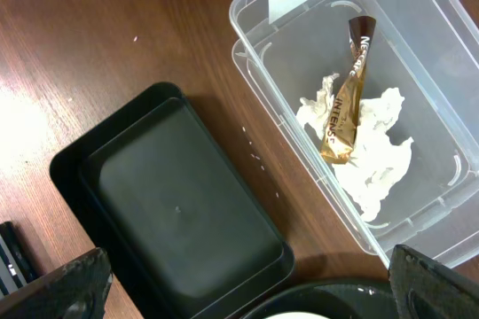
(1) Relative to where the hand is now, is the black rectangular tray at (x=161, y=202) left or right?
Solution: left
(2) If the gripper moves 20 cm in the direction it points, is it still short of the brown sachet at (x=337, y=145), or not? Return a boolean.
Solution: true
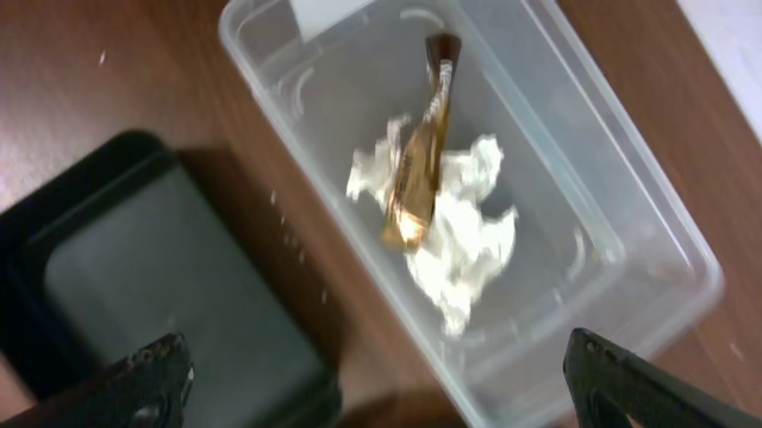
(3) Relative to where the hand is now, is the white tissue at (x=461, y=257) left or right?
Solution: right
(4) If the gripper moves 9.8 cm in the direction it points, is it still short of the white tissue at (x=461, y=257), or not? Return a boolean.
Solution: true
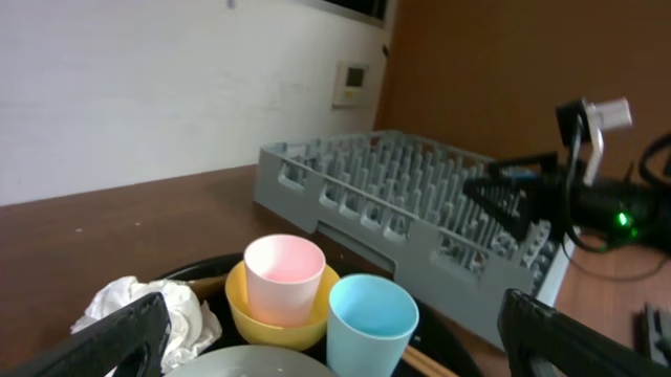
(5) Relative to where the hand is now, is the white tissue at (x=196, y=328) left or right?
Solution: left
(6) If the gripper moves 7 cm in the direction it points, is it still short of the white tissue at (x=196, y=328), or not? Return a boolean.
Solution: true
